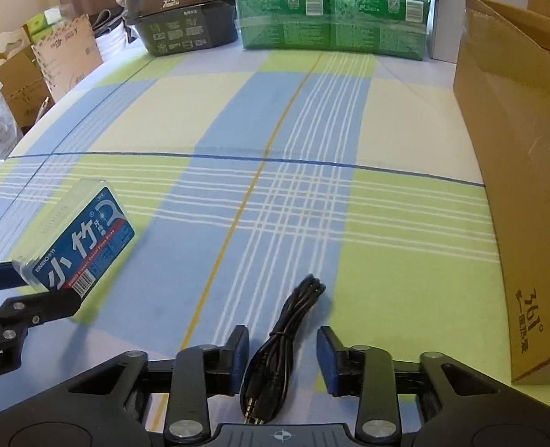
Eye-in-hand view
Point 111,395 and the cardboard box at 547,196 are 19.6 centimetres apart.
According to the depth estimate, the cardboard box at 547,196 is 12.6 centimetres from the camera.
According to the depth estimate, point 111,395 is 6.1 centimetres from the camera.
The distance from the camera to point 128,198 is 26.6 centimetres.
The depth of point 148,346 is 17.5 centimetres.
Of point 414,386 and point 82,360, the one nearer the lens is point 414,386.
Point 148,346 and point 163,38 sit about 48.8 centimetres from each other.
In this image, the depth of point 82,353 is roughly 17.4 centimetres.
